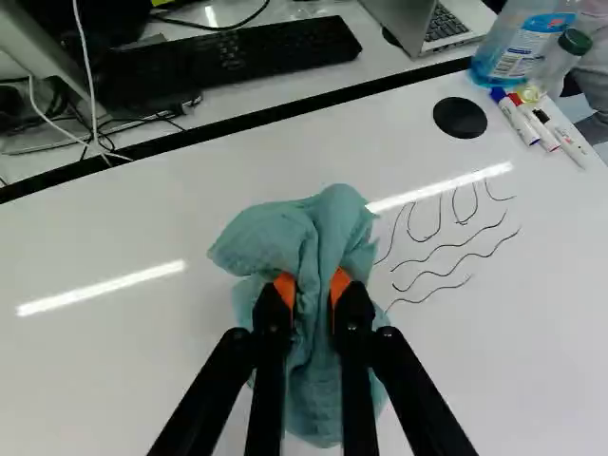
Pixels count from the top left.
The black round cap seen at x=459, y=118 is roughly 4 in across.
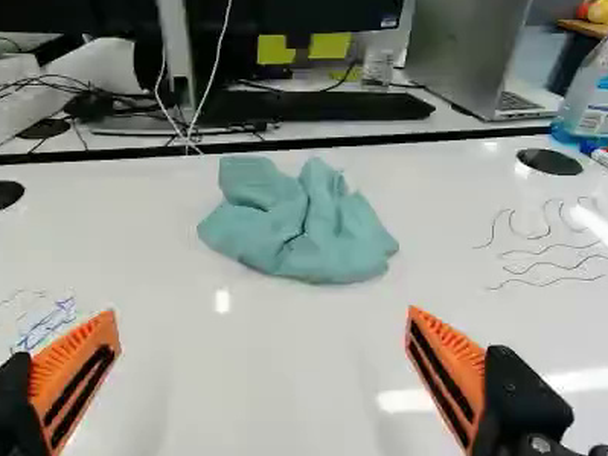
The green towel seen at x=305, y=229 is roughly 8 in across.
